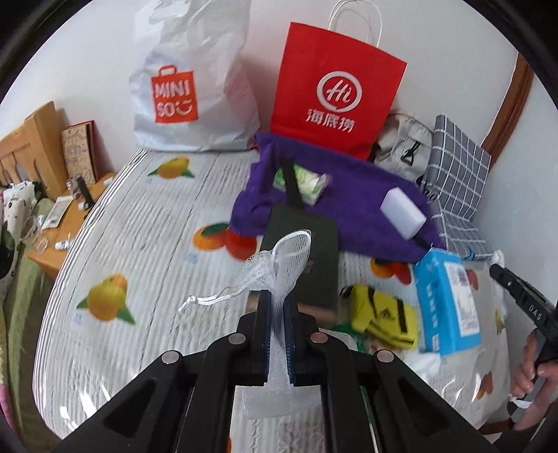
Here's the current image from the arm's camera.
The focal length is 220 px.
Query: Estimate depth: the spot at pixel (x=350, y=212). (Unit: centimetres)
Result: roughly 33.9cm
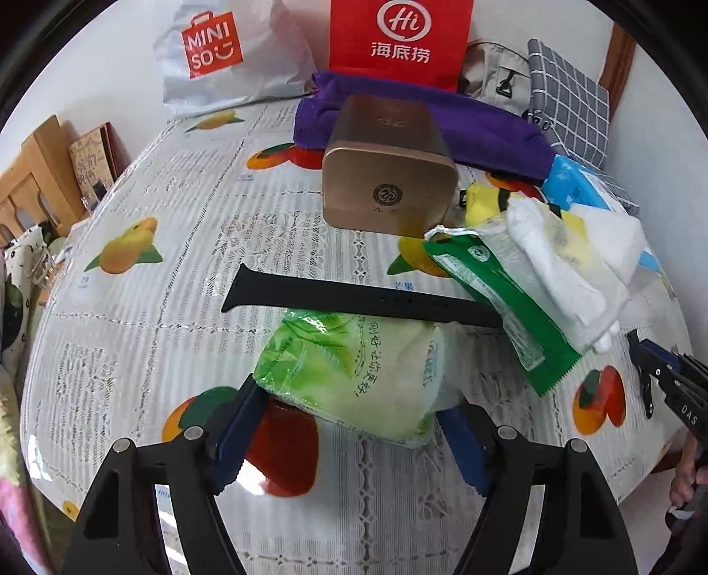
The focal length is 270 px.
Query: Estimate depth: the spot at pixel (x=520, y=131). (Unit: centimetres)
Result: roughly 31.1cm
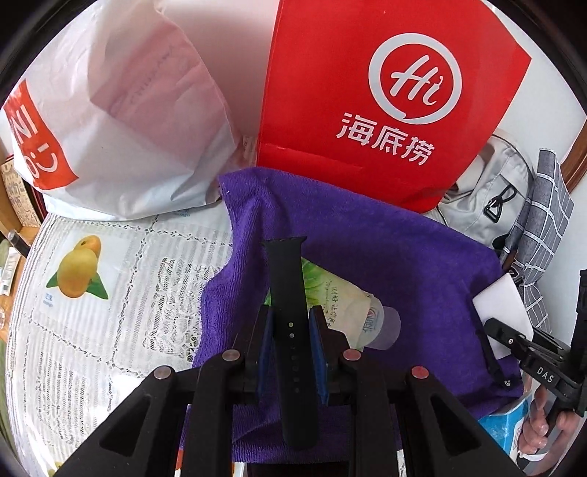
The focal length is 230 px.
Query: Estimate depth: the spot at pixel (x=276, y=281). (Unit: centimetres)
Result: roughly 13.1cm
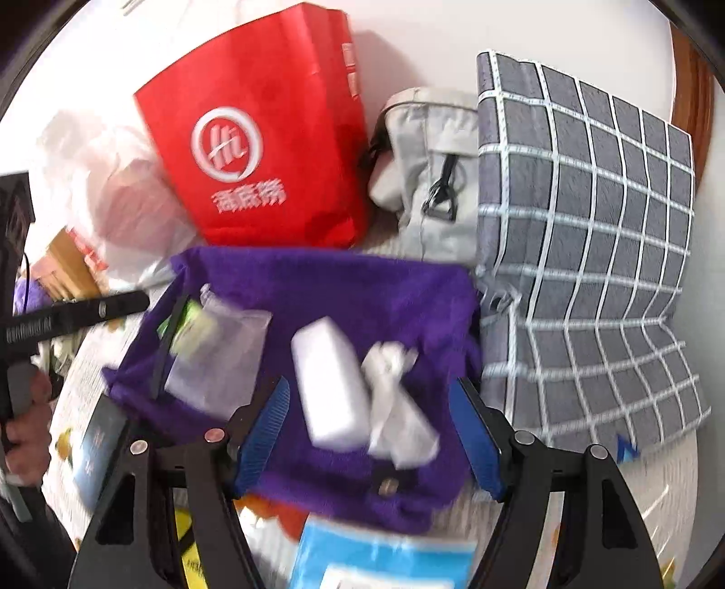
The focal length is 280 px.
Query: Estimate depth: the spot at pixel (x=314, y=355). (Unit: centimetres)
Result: roughly 17.6cm
